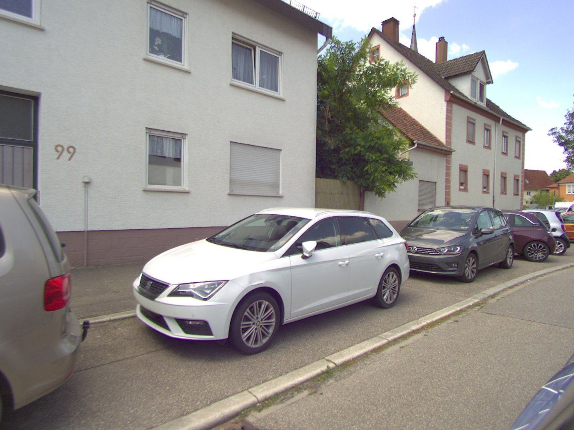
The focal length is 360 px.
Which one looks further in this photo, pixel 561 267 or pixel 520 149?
pixel 520 149

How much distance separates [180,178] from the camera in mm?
8899

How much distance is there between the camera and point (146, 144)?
26.7 feet

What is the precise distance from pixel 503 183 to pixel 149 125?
23.6 meters

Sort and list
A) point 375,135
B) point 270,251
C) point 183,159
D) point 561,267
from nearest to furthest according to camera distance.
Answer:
point 270,251
point 183,159
point 561,267
point 375,135

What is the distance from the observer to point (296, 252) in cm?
428

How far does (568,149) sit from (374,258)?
22682 mm

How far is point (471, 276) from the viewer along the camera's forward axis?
7.67m

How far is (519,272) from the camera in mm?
8663

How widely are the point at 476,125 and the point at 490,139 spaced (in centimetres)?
234

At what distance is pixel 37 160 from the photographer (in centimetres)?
682

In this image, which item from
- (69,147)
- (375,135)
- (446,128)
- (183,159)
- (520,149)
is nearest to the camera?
(69,147)

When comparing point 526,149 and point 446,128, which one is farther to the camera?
point 526,149

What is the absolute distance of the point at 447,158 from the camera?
1873 cm

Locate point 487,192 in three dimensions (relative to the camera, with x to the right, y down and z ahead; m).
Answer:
(12.11, -1.30, 22.35)

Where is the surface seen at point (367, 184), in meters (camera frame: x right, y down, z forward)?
(2.99, -1.10, 13.55)

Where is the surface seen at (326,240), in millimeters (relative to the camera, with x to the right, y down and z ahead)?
(527, 332, 4868)

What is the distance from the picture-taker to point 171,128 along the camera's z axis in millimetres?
8472

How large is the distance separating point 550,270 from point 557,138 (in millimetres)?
16357

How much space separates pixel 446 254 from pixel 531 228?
557 centimetres

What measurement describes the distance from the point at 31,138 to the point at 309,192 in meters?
7.83

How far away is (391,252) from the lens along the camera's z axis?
5.46m

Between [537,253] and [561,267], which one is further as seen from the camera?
[537,253]
